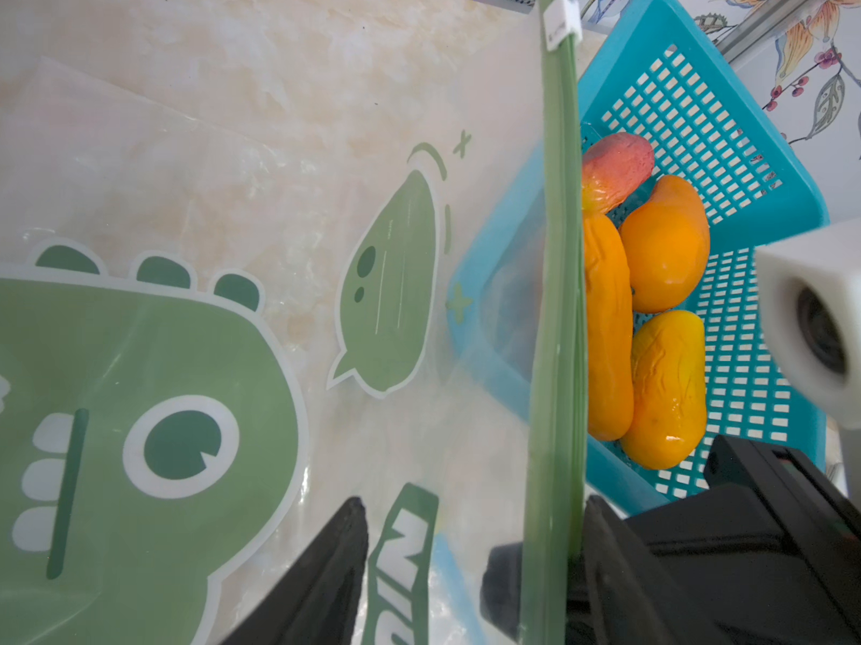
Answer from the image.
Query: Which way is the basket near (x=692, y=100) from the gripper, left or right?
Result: right
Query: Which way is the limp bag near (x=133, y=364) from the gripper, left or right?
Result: left
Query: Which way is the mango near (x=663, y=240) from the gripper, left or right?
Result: right
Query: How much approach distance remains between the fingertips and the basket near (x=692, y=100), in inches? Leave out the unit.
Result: 12.3
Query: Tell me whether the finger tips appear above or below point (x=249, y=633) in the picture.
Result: above
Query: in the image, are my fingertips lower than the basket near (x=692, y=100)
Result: yep
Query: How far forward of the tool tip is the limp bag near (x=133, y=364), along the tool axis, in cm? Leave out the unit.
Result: 8.1
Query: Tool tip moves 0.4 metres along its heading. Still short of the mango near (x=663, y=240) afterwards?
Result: nope
